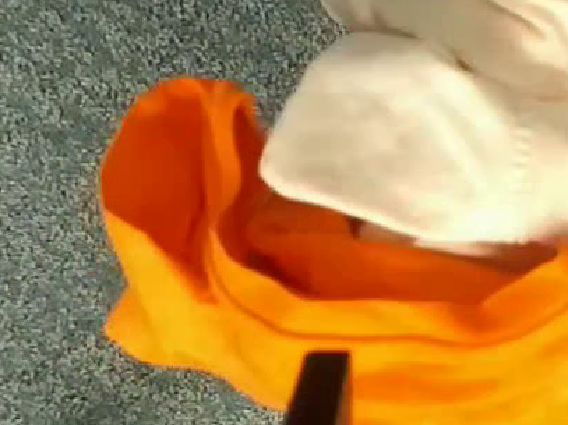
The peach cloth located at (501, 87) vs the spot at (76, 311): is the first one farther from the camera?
No

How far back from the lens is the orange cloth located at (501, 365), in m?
Looks like 0.256 m.

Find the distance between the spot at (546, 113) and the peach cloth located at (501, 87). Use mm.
That's roughly 13 mm.

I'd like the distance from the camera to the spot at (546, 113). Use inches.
The camera is 9.8 in from the spot at (546, 113).

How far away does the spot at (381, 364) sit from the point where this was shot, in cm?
It's about 26.8 cm away.

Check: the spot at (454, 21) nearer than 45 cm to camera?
Yes

